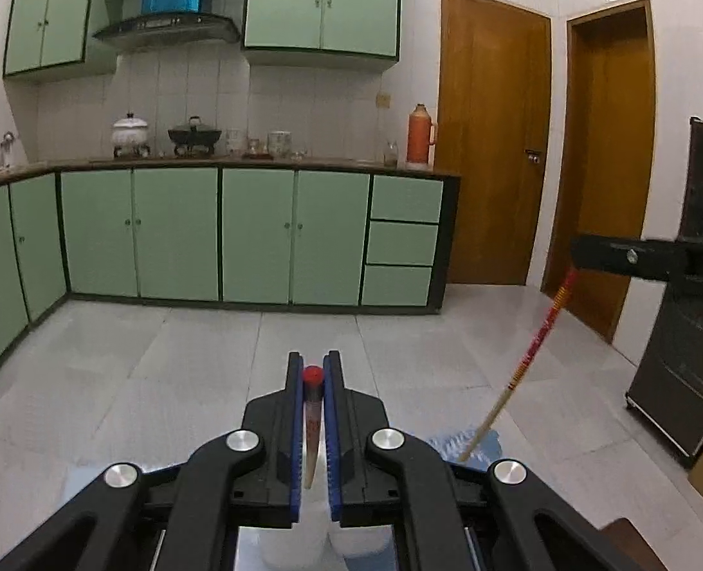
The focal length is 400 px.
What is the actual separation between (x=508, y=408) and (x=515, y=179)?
1735 millimetres

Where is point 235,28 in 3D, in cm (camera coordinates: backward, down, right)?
(-167.9, -134.2, -57.9)

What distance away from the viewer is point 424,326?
2062 mm

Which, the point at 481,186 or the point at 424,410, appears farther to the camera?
the point at 481,186

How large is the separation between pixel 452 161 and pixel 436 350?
127.9 cm

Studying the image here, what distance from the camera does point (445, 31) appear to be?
210.0 cm

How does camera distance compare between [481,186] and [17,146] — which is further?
[481,186]

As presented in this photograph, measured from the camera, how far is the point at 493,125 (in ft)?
7.800

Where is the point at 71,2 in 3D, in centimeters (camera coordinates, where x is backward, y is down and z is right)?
(-132.3, -155.4, -150.2)

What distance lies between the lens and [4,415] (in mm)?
944

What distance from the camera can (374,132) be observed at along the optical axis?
228.7cm

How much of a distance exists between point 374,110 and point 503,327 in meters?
1.492

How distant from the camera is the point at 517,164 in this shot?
8.213 feet

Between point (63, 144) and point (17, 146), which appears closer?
point (17, 146)

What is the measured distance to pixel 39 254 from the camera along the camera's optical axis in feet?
4.936

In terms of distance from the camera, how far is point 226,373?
148.6cm

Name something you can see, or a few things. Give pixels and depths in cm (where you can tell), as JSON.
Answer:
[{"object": "red-tipped chopstick", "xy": [312, 418]}, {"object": "white plastic two-compartment holder", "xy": [305, 547], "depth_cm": 32.2}]

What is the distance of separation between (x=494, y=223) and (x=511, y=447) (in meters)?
1.786
